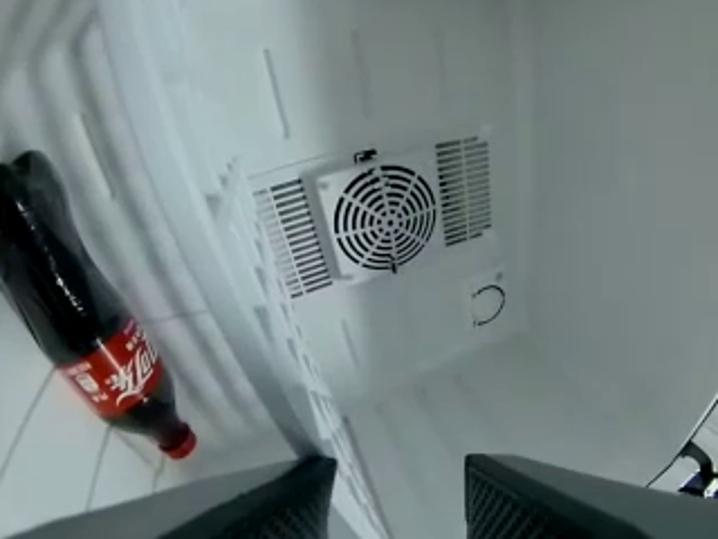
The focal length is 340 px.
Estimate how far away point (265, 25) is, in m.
0.162
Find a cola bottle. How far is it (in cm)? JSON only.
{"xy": [122, 387], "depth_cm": 17.8}
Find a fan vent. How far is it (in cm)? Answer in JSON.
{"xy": [387, 212], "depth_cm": 25.0}
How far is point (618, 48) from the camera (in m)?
0.155
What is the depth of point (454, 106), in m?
0.229
